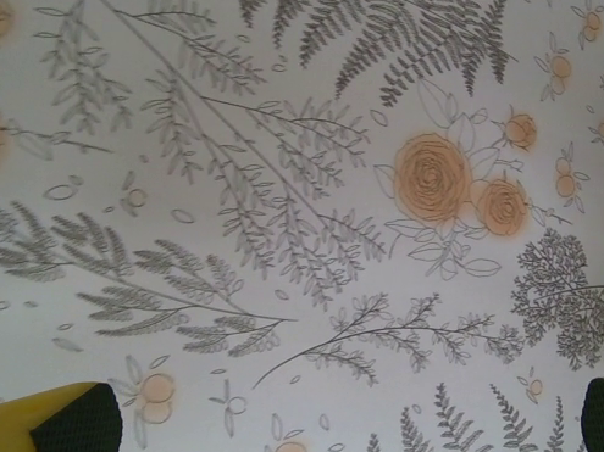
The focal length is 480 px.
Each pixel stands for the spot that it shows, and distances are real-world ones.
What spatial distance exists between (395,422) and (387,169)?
0.355ft

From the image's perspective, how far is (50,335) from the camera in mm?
162

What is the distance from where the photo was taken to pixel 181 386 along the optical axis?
0.174m

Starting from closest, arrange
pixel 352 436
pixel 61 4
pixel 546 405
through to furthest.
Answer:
pixel 61 4
pixel 352 436
pixel 546 405

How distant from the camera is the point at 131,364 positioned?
169 mm

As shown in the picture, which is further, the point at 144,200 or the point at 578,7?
the point at 578,7

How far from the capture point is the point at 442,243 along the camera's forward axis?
0.686 feet

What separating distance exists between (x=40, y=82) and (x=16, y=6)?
0.025 m

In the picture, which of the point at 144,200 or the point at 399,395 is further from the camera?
the point at 399,395

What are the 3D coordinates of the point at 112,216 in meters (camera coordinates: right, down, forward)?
(-0.065, -0.003, 0.169)

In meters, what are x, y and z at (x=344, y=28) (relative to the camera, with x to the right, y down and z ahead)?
(0.018, -0.082, 0.197)

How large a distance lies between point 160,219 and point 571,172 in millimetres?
200

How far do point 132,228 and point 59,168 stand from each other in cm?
3.0

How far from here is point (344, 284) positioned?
194 millimetres

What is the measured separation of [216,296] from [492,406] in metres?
0.139

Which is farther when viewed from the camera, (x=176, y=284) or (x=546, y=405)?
(x=546, y=405)

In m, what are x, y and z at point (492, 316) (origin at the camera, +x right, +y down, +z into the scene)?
(0.089, 0.042, 0.216)

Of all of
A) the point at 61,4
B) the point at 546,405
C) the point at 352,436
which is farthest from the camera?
the point at 546,405

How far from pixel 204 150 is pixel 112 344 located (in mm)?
75

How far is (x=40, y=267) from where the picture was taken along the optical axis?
0.532 feet

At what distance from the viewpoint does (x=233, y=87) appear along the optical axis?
18.2 centimetres

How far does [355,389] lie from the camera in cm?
19.5

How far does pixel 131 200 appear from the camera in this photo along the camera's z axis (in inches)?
6.73
